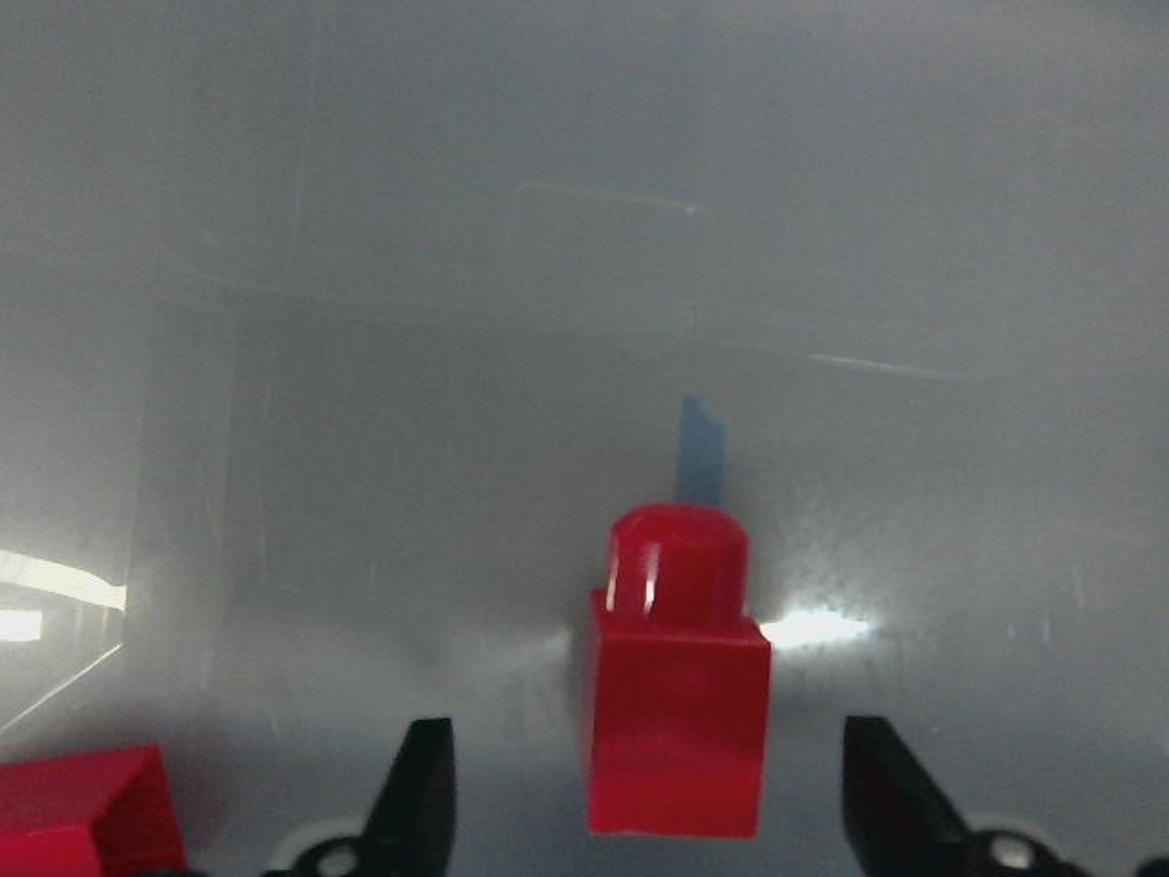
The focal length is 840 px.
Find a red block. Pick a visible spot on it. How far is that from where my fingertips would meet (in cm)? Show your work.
Where the fingertips would meet: pixel (654, 745), depth ≈ 16.0 cm
Red block: pixel (680, 665), depth ≈ 14.9 cm
Forward = object depth − fingertip depth = 14.9 − 16.0 = -1.1 cm
Right of the fingertips ≈ 0.4 cm
Down from the fingertips ≈ -1.8 cm
Total distance = √(forward² + right² + down²) = √((-1.1)² + 0.4² + (-1.8)²) = 2.1 cm
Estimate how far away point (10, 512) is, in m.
0.17
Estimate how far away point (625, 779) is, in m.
0.15
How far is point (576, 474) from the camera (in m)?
0.18
